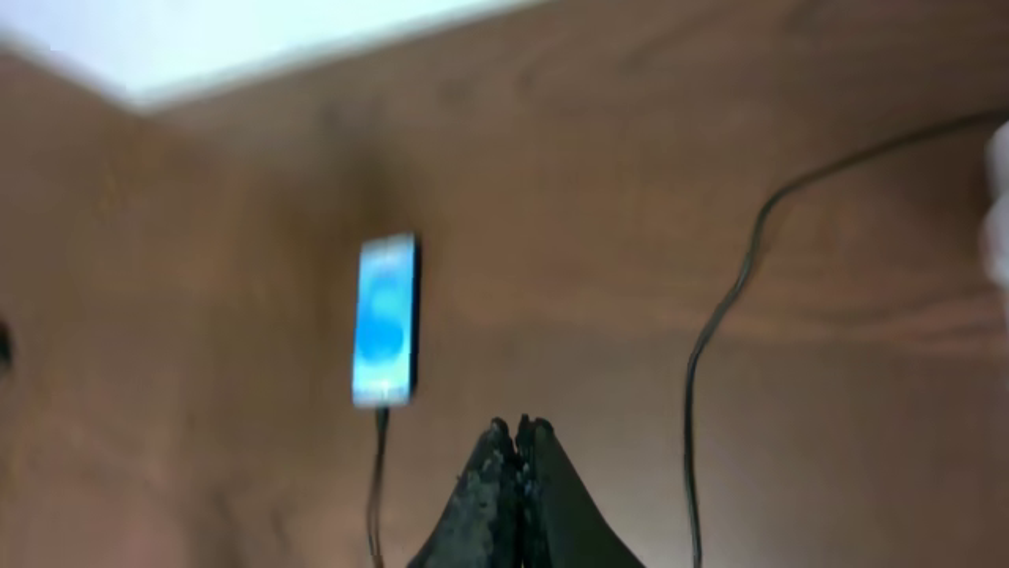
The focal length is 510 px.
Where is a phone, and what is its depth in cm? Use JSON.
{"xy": [390, 254], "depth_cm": 52.4}
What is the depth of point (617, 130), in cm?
45.3
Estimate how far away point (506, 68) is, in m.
0.529
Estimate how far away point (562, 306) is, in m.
0.434
